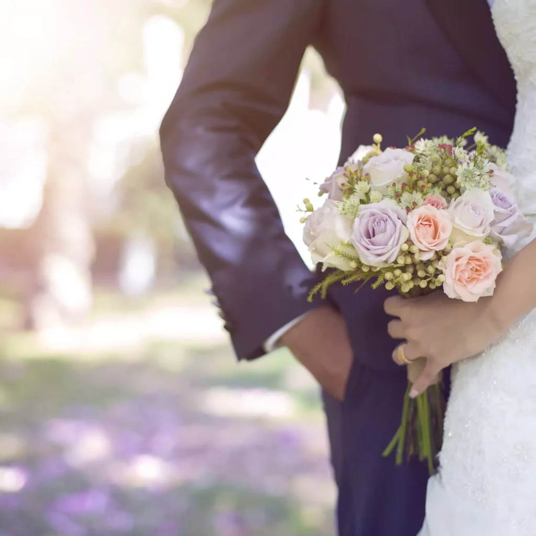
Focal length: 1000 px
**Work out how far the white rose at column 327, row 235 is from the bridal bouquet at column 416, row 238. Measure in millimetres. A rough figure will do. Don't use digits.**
One hundred five millimetres.

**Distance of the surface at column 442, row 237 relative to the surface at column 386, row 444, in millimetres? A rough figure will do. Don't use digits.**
Three hundred nine millimetres.

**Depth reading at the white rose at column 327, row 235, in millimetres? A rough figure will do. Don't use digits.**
One thousand sixty-six millimetres.

